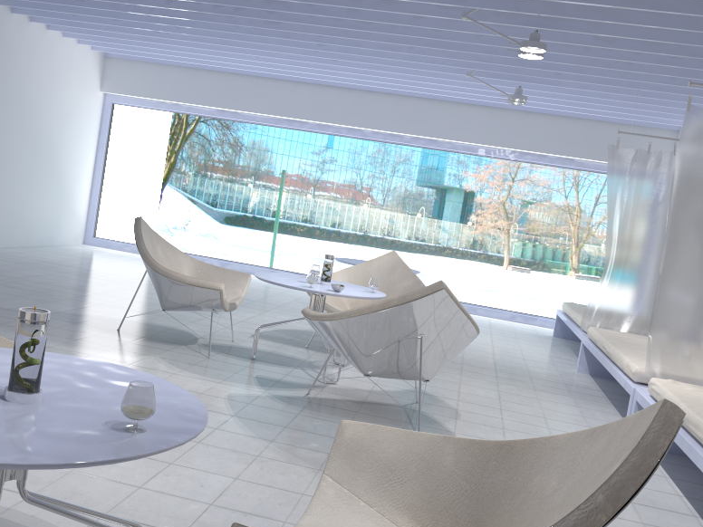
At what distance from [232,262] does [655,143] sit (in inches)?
205

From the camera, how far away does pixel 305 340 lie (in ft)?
19.6

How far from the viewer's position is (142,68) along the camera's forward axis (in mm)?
10081

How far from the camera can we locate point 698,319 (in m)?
4.42

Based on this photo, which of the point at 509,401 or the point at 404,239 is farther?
the point at 404,239

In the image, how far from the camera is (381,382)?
4.96 metres

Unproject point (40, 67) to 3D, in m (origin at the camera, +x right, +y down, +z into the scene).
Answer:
(-3.46, -2.18, 8.75)

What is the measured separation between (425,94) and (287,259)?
344 cm

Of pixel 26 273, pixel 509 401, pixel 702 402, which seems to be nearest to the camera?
pixel 702 402

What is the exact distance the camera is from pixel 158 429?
1575 mm

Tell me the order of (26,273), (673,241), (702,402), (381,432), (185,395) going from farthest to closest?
(26,273), (673,241), (702,402), (381,432), (185,395)

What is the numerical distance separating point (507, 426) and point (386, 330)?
101 centimetres

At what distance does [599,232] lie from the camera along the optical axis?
36.2 feet

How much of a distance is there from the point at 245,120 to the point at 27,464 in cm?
906

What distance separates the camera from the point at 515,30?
5940 mm

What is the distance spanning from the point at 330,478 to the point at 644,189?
5266 millimetres

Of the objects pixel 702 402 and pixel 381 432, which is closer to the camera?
pixel 381 432

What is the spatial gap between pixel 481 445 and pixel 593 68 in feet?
18.2

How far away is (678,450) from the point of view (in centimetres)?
441

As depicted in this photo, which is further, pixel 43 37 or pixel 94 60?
pixel 94 60

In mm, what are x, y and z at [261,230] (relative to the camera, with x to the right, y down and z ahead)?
(-1327, -487, 11759)

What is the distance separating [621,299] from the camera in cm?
663

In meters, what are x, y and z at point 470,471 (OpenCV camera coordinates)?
(0.29, 0.51, 2.01)
